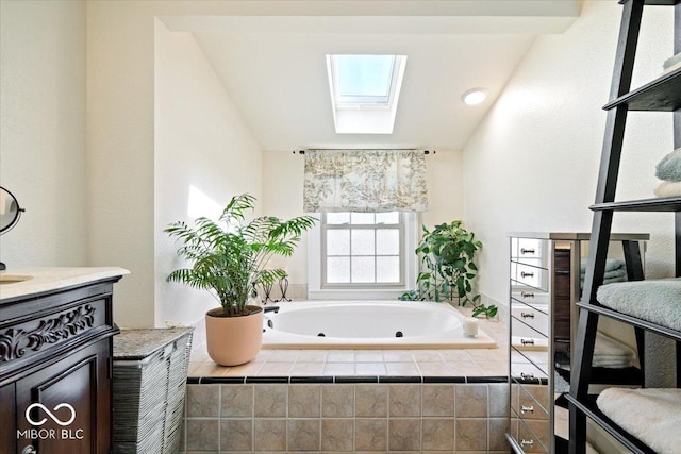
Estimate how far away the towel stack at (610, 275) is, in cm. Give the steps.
Edges: (580, 273), (626, 272)
Real span ≈ 16.0 cm
Span in pixels = √((626 − 580)² + (273 − 272)²) = 46 px
Focal length ≈ 350 px
Depth = focal length × real span / span in pixels = 350 × 16.0 / 46 = 121.7 cm
